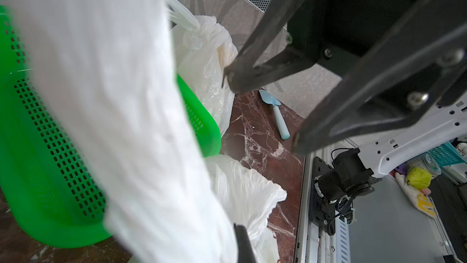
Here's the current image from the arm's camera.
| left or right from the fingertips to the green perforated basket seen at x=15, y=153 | left |
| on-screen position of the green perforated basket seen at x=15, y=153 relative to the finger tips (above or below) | above |
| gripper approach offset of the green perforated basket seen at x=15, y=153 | 5 inches |
